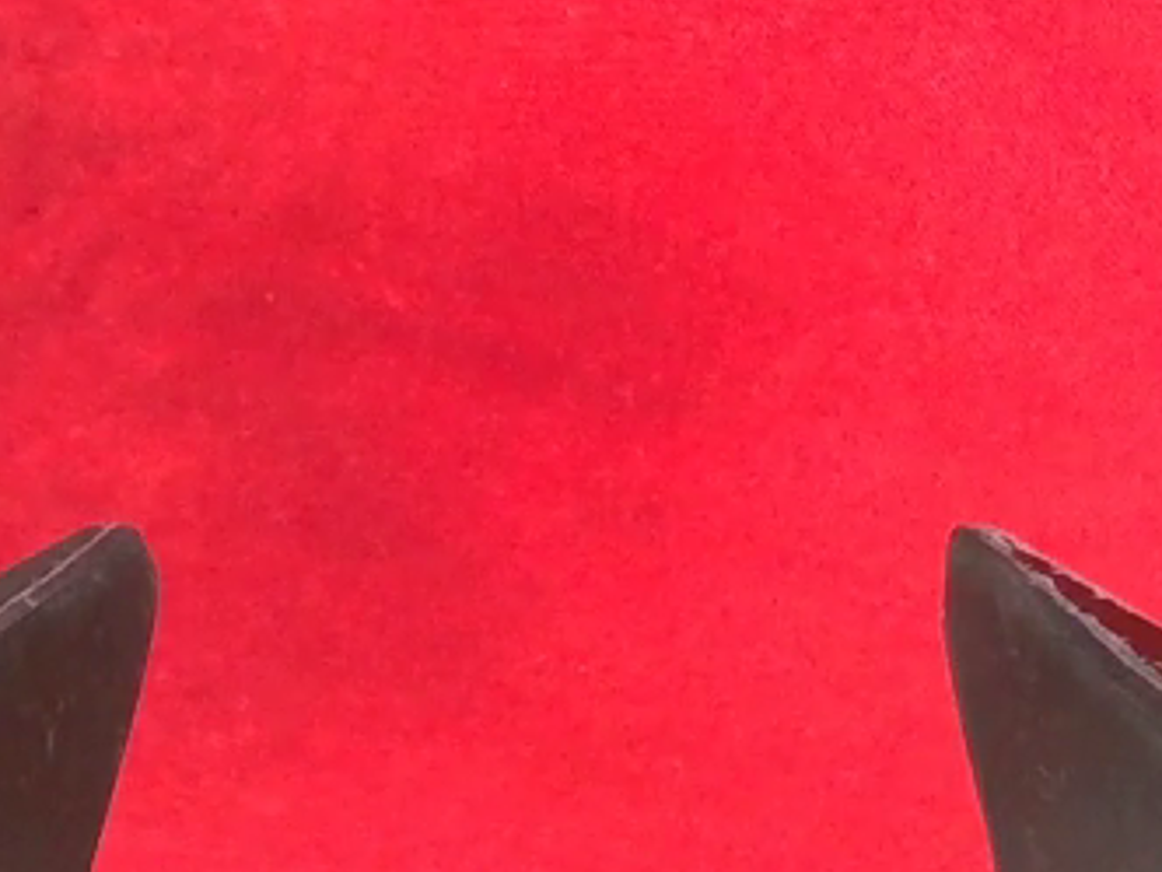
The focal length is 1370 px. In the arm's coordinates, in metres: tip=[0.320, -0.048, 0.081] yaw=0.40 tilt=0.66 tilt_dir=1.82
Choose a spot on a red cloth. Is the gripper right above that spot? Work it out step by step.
Red cloth: pixel (537, 64)
Where the gripper would land: (508, 402)
Gap right in the picture ≈ 0.005 m
Gap up in the picture ≈ 0.053 m
Picture right, in the arm's axes = (cos(yaw), sin(yaw)) = (cos(0.40), sin(0.40)) = (0.921, 0.389)
Picture up, in the arm's axes = (-sin(yaw), cos(yaw)) = (-0.389, 0.921)
Move = gap right × picture right + gap up × picture up = 0.005 × (0.921, 0.389) + 0.053 × (-0.389, 0.921) = (-0.016, 0.051) m
New position = tip + move = (0.320, -0.048) + (-0.016, 0.051) = (0.304, 0.003) m
Length of the move = √((-0.016)² + 0.051²) = 0.053 m
Lined up (within 0.02 m)? 0.053 ≥ 0.02, so no
